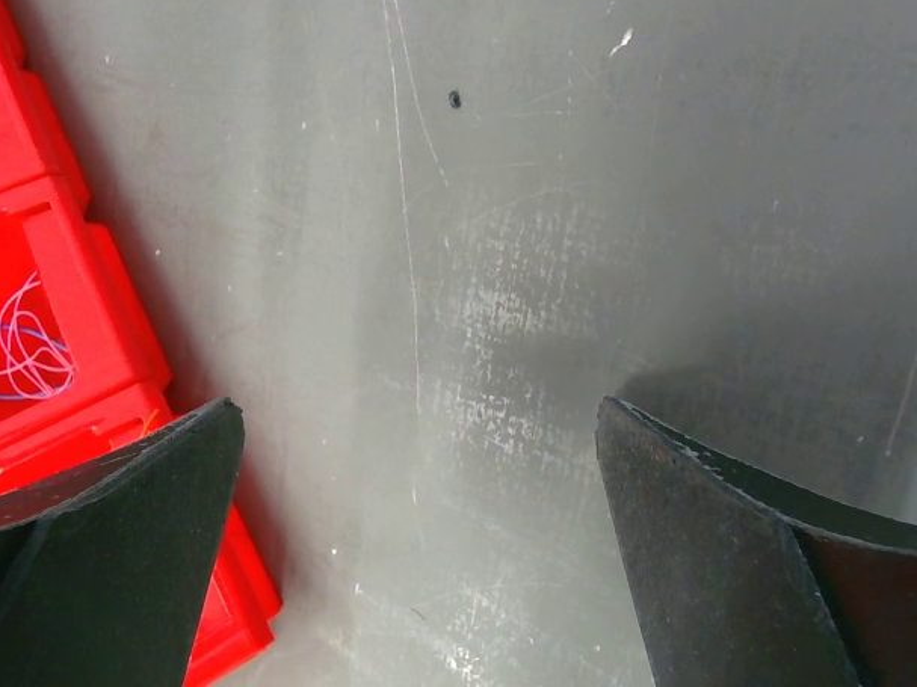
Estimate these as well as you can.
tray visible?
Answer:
yes
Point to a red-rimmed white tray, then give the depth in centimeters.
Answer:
There isn't a red-rimmed white tray in this view.
